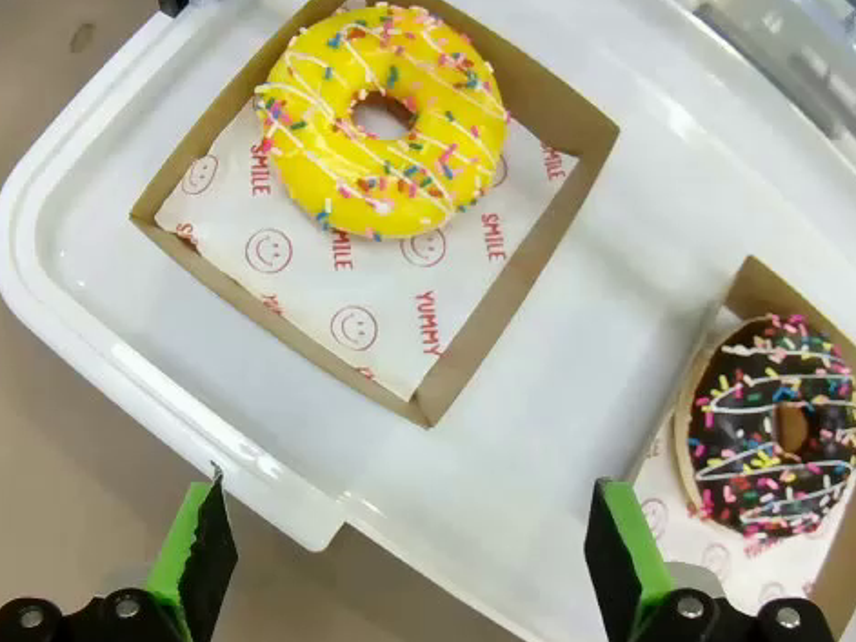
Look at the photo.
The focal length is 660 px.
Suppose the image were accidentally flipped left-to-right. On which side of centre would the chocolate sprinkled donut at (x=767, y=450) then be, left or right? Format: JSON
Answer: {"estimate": "left"}
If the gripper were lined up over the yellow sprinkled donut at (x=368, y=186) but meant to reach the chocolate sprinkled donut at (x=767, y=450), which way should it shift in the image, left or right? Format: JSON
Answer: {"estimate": "right"}
